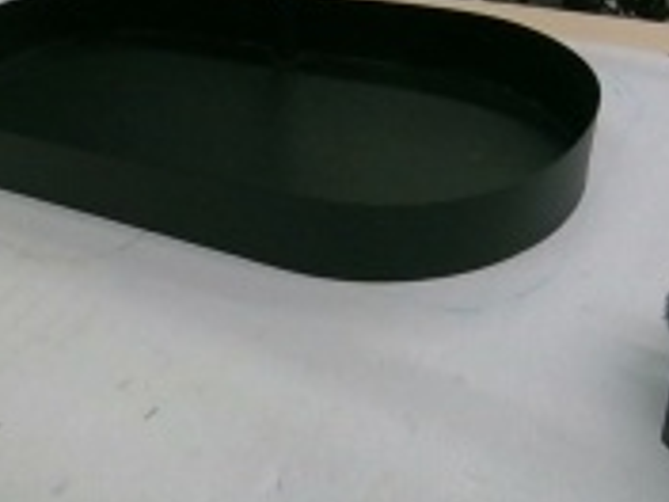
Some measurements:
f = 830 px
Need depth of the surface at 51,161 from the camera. 297 mm
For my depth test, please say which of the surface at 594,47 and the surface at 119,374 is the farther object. The surface at 594,47
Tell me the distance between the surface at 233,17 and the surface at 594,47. 168 mm
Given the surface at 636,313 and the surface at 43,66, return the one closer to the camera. The surface at 636,313
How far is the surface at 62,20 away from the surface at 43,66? 30 mm
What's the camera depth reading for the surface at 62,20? 422 mm
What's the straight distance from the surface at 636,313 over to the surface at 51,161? 202 mm
